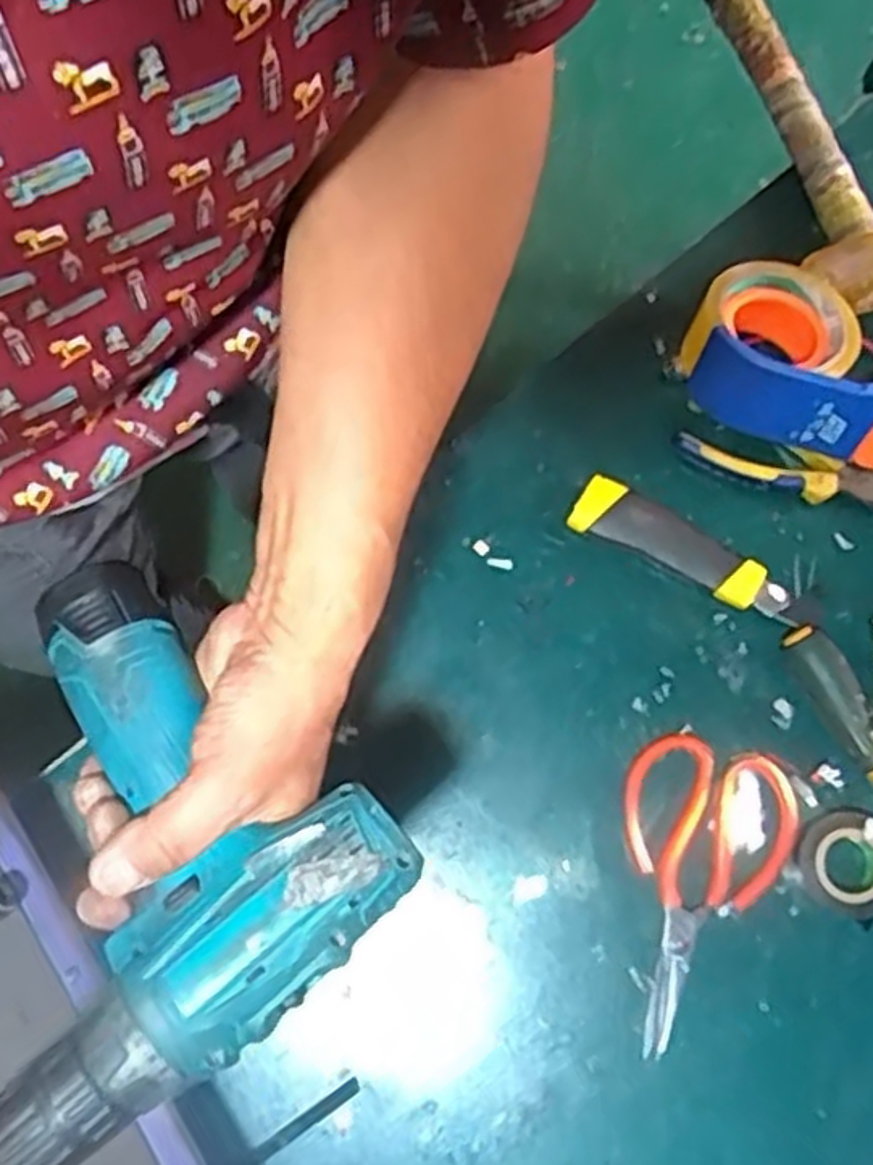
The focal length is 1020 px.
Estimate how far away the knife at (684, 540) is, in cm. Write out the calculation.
Edge pixels: (571, 507), (803, 619)
Real size parallel to the image plane ≈ 16.2 cm
Size in pixels = √((803 - 571)² + (619 - 507)²) = 258 px
Depth = focal length × real size / size in pixels = 1020 × 16.2 / 258 = 64.0 cm
